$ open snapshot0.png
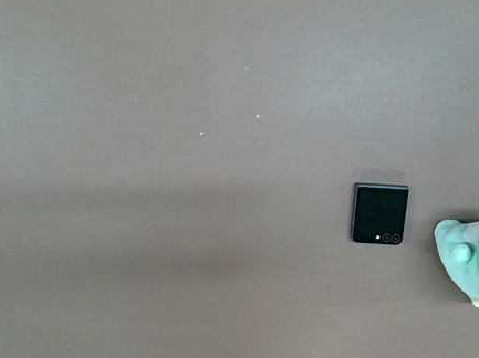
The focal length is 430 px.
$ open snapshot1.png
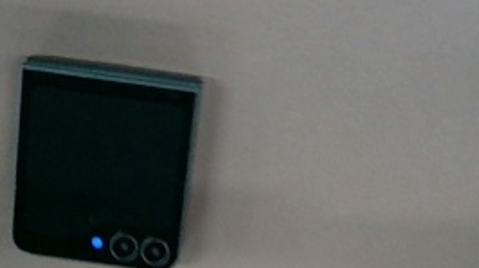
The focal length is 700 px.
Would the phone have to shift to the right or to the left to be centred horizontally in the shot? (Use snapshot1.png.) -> Right
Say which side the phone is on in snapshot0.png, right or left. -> Right
